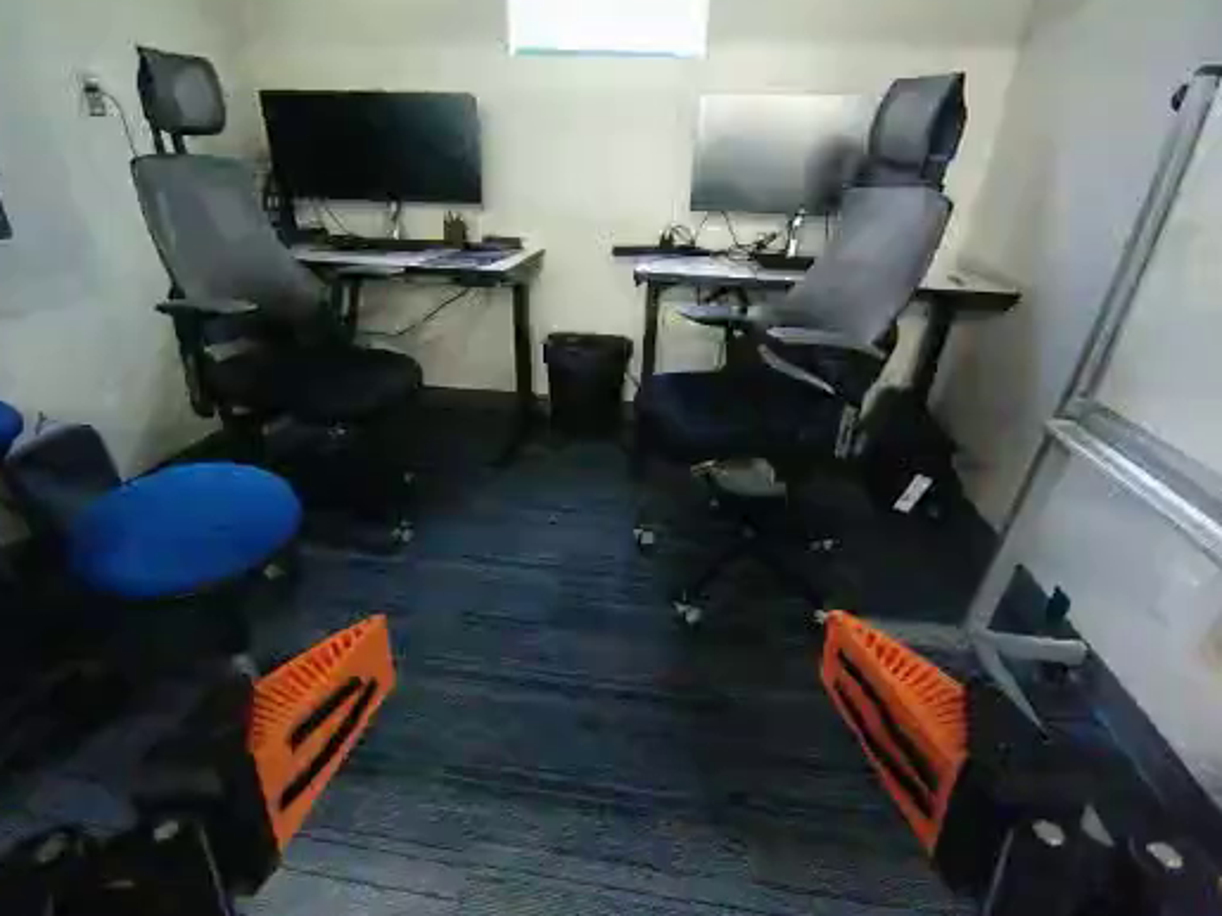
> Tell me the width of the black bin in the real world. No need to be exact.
~1 foot.
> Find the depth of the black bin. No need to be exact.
~8 feet.
